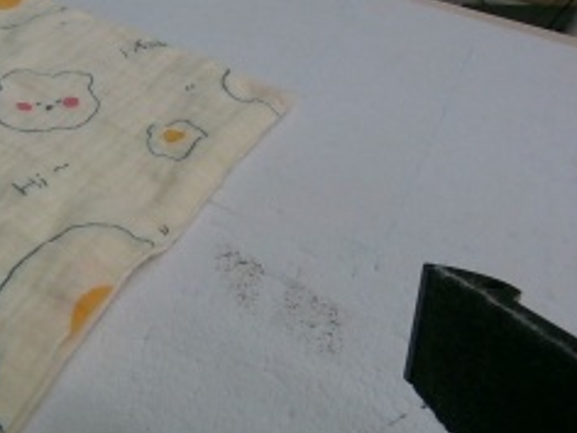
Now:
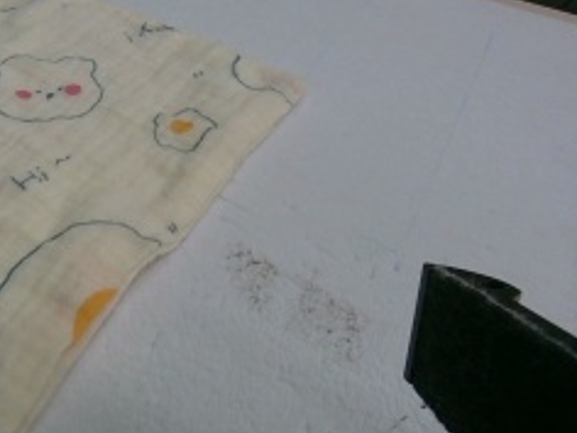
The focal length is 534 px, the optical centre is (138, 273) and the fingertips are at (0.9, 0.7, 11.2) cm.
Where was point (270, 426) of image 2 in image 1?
[255, 412]
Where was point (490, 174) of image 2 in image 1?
[467, 180]
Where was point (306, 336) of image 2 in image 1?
[290, 330]
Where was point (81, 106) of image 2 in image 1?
[79, 117]
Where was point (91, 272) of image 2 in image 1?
[88, 271]
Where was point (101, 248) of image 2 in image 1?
[97, 248]
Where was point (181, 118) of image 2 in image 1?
[173, 128]
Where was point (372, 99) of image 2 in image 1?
[356, 110]
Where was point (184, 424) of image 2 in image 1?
[175, 410]
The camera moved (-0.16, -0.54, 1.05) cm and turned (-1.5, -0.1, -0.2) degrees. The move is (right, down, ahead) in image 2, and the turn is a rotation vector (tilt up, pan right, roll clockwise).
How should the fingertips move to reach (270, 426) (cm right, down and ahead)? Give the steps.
Same point in image 1: (255, 412)
Lens distortion: small
With the camera's turn undone = (255, 412) rotated by (1.5, 0.1, 0.2) degrees = (255, 398)
Shift in y = 398 - 426 = -28 px
Pixels from centre = 398 - 273 = 125 px
Depth = (focal length * move down - pixels from centre * move ahead) / shift = (534 * (-0.54) - 125 * 1.05) / (-28) = (-288.36 - 131.25) / (-28) = -419.61 / (-28) = 15.0 cm
Right of the camera = (x - centre x) * depth / focal length = (270 - 138) * 15.0 / 534 = 3.7 cm
Down from the camera = (y - centre y) * depth / focal length = (426 - 273) * 15.0 / 534 = 4.3 cm
Offset = (right, down, depth) - fingertips = (3.7, 4.3, 15.0) - (0.9, 0.7, 11.2) = (2.8, 3.6, 3.8) cm
Would closing now pinch that exact spot? no
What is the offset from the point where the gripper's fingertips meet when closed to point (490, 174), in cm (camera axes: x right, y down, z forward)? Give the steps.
Same point in image 1: (467, 180)
Lens distortion: small
With the camera's turn undone = (467, 180) rotated by (1.5, 0.1, 0.2) degrees = (470, 167)
Shift in x = 470 - 490 = -20 px
Pixels from centre = 470 - 138 = 332 px
Depth = (focal length * move right - pixels from centre * move ahead) / shift = (534 * (-0.16) - 332 * 1.05) / (-20) = (-85.44 - 348.6) / (-20) = -434.04 / (-20) = 21.7 cm
Right of the camera = (x - centre x) * depth / focal length = (490 - 138) * 21.7 / 534 = 14.3 cm
Down from the camera = (y - centre y) * depth / focal length = (174 - 273) * 21.7 / 534 = -4.0 cm
Offset = (right, down, depth) - fingertips = (14.3, -4.0, 21.7) - (0.9, 0.7, 11.2) = (13.4, -4.7, 10.5) cm
Would closing now pinch that exact spot? no
